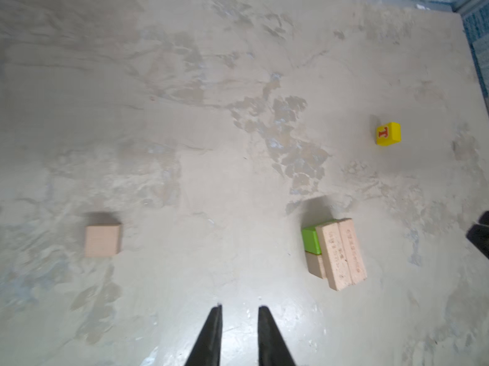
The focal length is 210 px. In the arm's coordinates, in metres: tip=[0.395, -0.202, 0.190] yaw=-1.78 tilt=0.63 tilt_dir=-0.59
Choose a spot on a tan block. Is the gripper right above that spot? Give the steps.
Tan block: pixel (102, 235)
Going straight down, the gripper lands at: (202, 238)
Error right in the image ≈ -0.103 m
Error up in the image ≈ 0.011 m
Image right, in the arm's axes = (cos(yaw), sin(yaw)) = (cos(-1.78), sin(-1.78)) = (-0.208, -0.978)
Image up, in the arm's axes = (-sin(yaw), cos(yaw)) = (0.978, -0.208)
Move = error right × image right + error up × image up = -0.103 × (-0.208, -0.978) + 0.011 × (0.978, -0.208) = (0.032, 0.098) m
Target = tip + move = (0.395, -0.202) + (0.032, 0.098) = (0.427, -0.104) m
Length of the move = √(0.032² + 0.098²) = 0.103 m
Lined up (within 0.02 m)? 0.103 ≥ 0.02, so no
